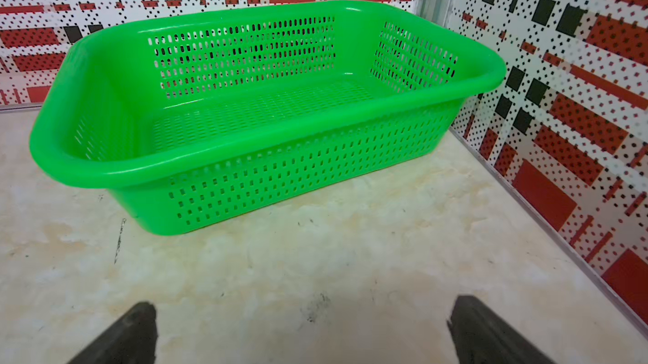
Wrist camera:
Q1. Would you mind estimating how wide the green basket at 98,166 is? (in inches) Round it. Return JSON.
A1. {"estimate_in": 14}

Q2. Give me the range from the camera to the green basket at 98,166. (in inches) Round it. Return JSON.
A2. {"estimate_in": 7}

